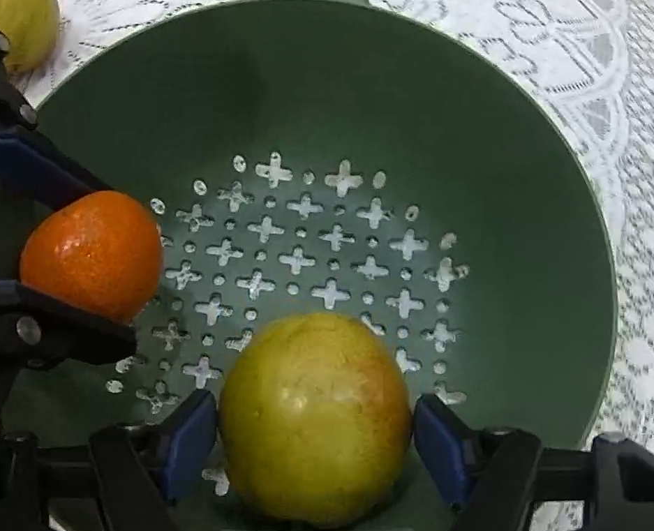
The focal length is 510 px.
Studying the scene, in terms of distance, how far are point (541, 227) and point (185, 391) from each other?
148mm

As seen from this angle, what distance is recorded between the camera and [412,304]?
22.2 cm

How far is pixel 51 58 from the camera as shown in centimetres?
27.2

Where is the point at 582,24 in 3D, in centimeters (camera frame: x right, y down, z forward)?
(18.3, -17.4, 31.5)

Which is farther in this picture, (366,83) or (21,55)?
(21,55)

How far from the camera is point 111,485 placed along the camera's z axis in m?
0.072

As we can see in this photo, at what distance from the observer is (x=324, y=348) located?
133mm

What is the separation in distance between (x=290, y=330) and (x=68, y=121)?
0.110 metres

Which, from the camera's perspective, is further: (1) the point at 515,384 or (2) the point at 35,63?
(2) the point at 35,63

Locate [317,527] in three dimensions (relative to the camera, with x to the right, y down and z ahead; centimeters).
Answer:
(-0.2, 7.3, 13.4)

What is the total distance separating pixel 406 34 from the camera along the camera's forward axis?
178 millimetres

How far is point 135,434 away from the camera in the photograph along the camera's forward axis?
0.099m

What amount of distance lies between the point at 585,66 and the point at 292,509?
31.3 centimetres

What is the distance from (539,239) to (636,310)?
0.335ft

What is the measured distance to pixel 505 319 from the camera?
7.34 inches

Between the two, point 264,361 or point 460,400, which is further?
point 460,400

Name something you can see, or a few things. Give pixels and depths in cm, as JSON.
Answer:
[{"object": "orange", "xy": [91, 254], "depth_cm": 13.7}, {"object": "pear", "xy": [315, 421], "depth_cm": 12.5}]

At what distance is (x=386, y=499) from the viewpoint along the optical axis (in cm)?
14.1
